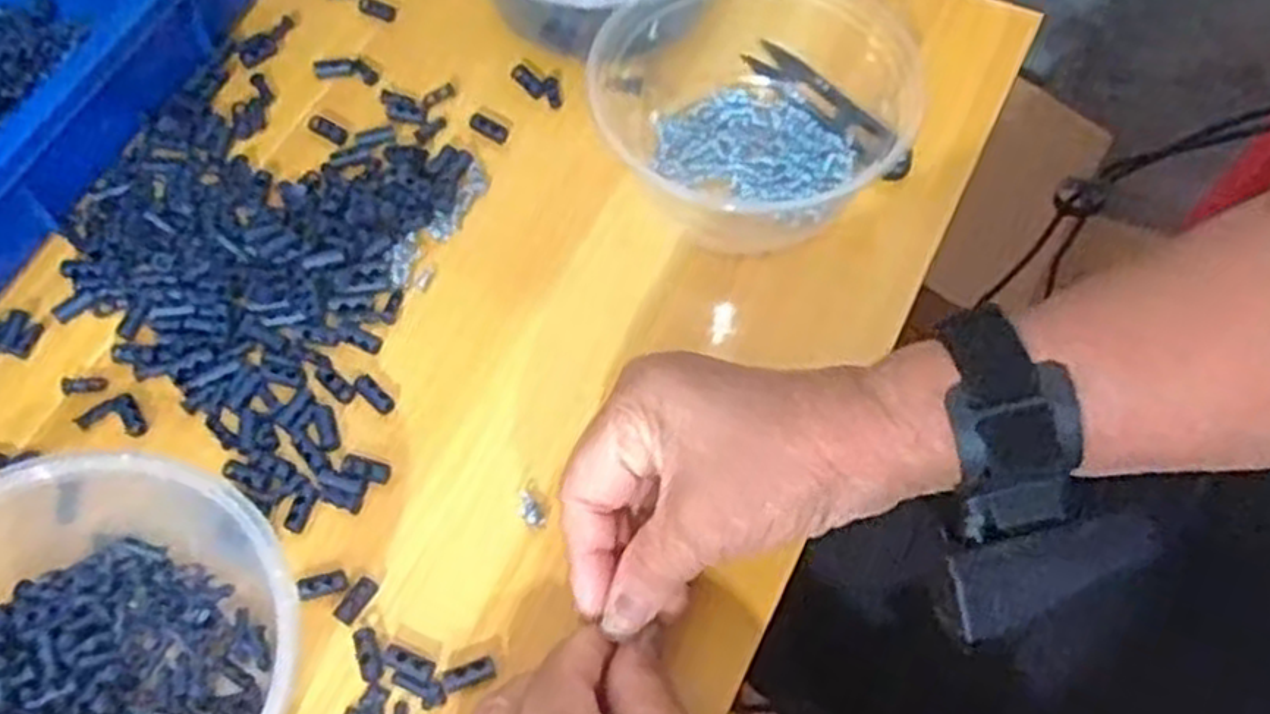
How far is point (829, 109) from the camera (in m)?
0.485
